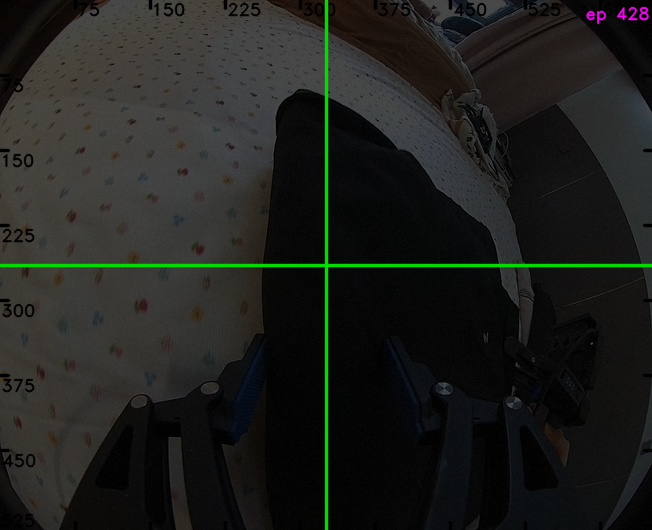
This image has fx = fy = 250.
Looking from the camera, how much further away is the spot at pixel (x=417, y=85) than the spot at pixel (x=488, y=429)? By about 466 millimeters.
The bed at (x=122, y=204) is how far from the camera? It's 101 millimeters away.
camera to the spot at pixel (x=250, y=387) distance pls Around 80 millimeters.
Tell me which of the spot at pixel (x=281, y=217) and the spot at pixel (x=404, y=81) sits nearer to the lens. I'd say the spot at pixel (x=281, y=217).
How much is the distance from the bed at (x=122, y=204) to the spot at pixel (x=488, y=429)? 193 millimeters or so.
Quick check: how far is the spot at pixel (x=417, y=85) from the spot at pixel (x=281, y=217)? Roughly 711 millimeters.
